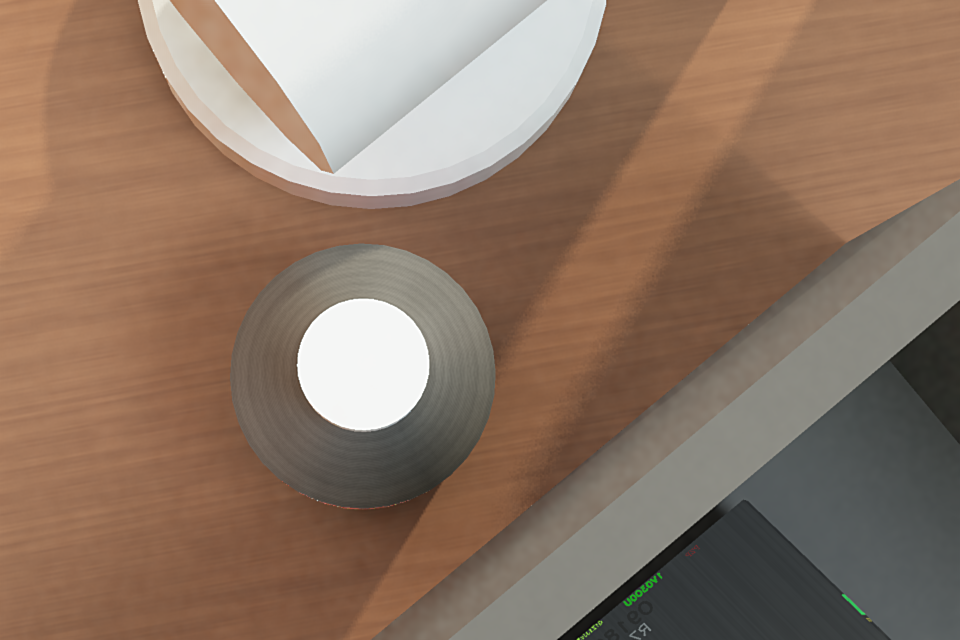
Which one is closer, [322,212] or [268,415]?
[268,415]

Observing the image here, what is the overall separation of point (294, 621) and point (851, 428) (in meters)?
0.17

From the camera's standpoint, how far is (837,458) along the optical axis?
0.67m

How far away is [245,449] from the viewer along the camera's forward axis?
666mm

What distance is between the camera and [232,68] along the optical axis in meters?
0.58

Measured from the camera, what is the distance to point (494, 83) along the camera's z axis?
643 mm

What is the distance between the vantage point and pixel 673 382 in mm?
674

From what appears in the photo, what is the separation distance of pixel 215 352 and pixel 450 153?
9.2cm

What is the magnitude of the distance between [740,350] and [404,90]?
0.12 meters

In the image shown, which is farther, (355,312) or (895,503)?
(895,503)

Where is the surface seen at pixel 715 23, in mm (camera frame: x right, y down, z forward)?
(69, -87, 684)

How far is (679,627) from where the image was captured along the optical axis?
625mm

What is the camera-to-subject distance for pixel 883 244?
21.40 inches

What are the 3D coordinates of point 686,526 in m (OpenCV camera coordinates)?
(0.040, 0.040, 0.450)

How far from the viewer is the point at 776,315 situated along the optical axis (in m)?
0.61

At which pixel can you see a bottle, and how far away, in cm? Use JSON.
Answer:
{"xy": [362, 376], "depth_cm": 53.1}

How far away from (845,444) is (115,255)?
21.7 cm

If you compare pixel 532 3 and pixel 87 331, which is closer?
pixel 532 3
